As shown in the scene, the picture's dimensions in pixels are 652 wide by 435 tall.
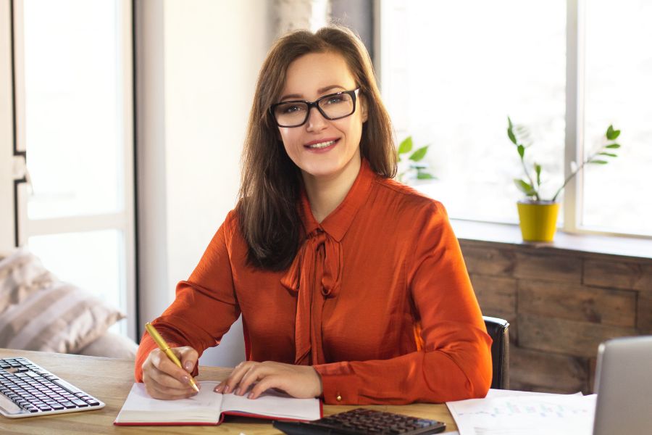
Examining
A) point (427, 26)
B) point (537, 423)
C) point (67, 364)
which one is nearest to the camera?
point (537, 423)

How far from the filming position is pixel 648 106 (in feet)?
11.7

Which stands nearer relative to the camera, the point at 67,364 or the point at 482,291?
the point at 67,364

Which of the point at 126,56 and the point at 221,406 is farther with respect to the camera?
the point at 126,56

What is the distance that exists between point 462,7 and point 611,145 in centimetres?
113

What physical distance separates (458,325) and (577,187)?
2.34 m

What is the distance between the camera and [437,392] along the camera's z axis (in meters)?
1.55

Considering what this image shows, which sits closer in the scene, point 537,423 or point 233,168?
point 537,423

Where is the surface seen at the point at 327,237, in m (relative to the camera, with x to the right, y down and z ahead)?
(0.00, 0.05, 1.87)

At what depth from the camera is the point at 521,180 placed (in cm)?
362

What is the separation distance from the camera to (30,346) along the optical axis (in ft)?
8.98

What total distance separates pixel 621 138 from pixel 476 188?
0.78 meters

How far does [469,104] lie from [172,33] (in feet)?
4.96

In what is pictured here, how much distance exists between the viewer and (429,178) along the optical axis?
165 inches

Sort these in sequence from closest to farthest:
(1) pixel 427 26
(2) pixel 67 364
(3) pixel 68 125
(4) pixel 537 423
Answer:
(4) pixel 537 423, (2) pixel 67 364, (3) pixel 68 125, (1) pixel 427 26

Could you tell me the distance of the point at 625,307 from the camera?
3.22 metres

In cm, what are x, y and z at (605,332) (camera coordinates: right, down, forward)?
(112, 46, 329)

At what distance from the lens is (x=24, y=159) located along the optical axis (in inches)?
132

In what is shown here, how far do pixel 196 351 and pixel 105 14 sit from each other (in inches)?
97.0

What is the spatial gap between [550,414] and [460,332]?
25 cm

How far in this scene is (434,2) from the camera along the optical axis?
427cm

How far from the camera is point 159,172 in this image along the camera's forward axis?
3.82 metres

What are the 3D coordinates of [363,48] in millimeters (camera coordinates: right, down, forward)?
(91, -409, 1992)
